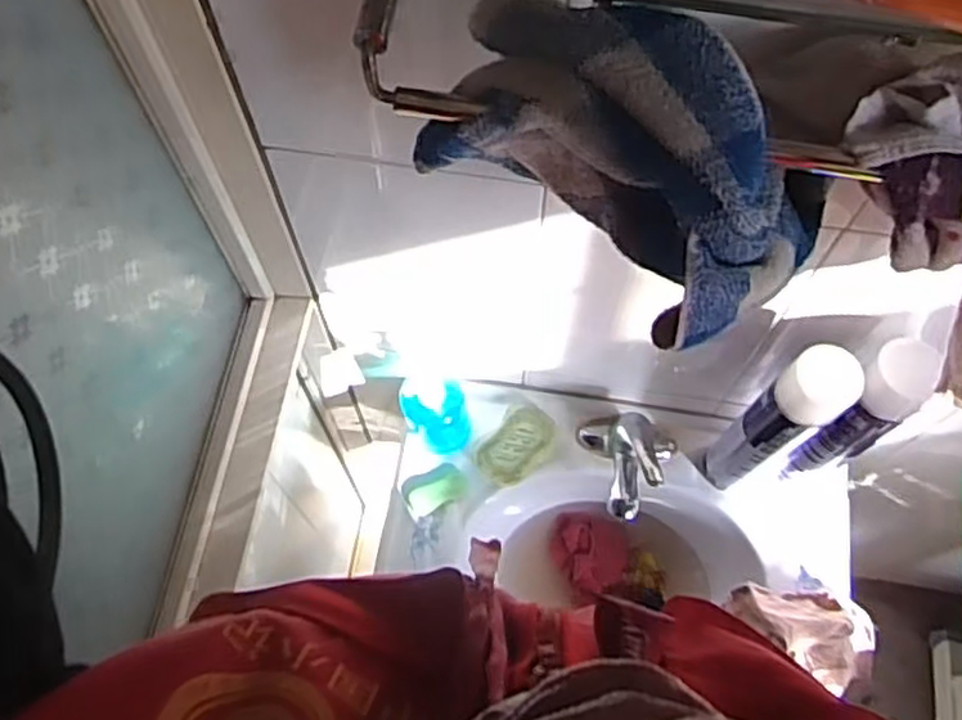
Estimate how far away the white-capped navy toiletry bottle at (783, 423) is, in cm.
91.7
